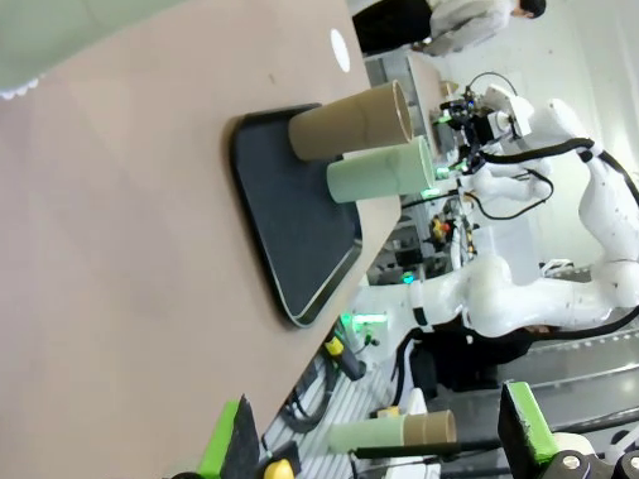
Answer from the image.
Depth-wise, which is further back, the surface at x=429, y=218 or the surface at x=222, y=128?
The surface at x=429, y=218.
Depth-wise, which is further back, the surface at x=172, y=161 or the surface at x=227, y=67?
The surface at x=227, y=67.
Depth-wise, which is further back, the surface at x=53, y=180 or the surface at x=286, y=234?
The surface at x=286, y=234.
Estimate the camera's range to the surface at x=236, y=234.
475 millimetres.
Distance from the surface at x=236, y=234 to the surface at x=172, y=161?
112 millimetres.
